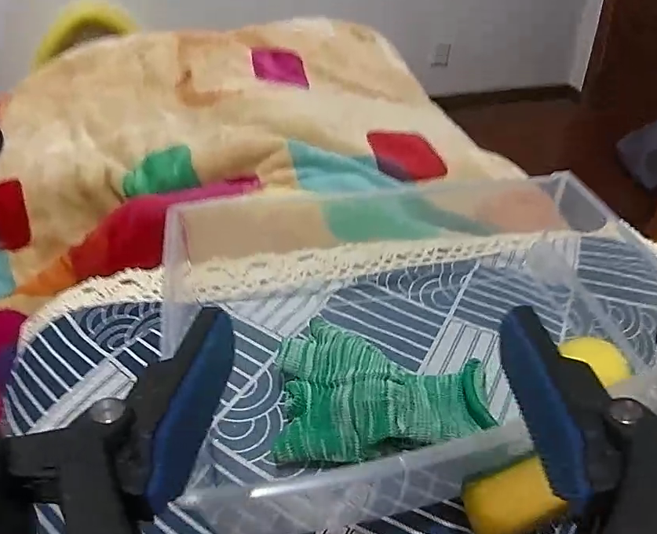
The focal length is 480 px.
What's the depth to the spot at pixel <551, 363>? It's roughly 0.092 m from the lens.
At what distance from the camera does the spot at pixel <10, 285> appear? Around 0.465 m.
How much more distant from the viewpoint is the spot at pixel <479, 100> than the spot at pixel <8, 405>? 1.701 m behind.
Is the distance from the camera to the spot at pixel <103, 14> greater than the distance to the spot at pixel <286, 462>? Yes.
